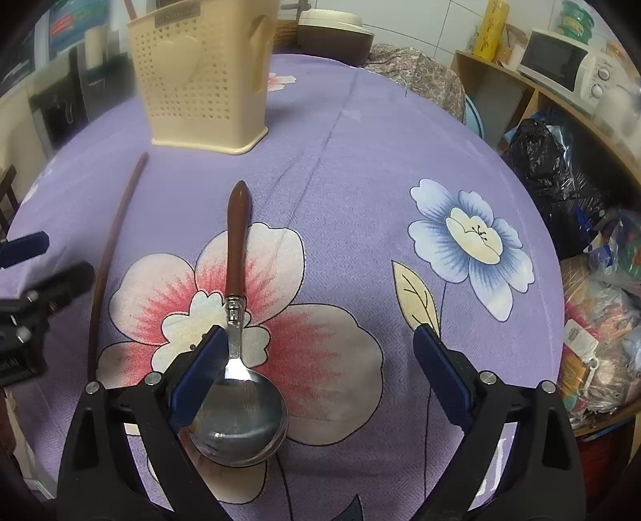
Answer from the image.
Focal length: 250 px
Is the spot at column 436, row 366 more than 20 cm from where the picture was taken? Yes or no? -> no
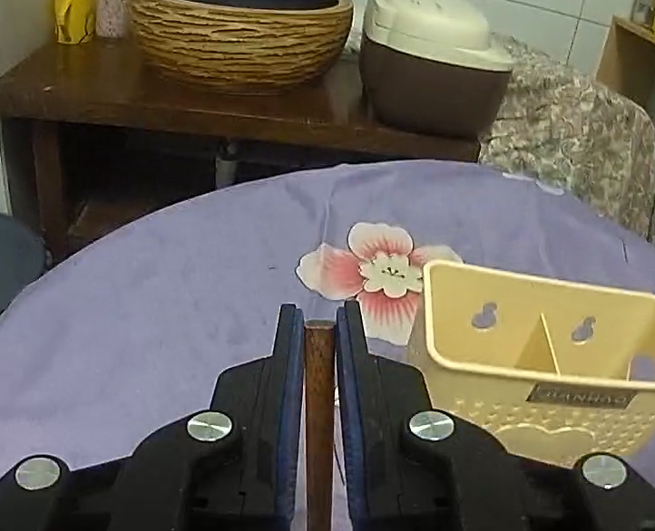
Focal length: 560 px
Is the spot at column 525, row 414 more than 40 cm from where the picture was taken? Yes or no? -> no
